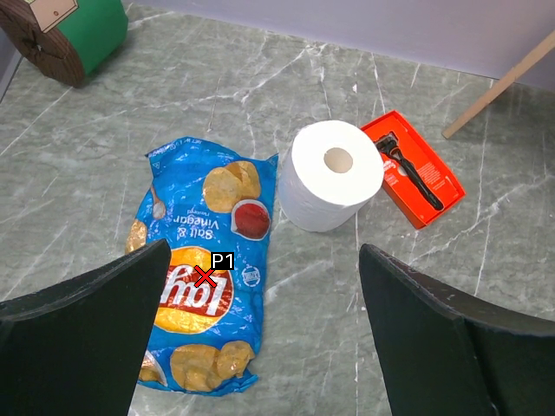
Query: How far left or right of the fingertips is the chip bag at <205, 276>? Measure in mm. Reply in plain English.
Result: It comes to 76mm left.
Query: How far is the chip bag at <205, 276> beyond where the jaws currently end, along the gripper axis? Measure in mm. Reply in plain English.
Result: 103mm from the fingertips.
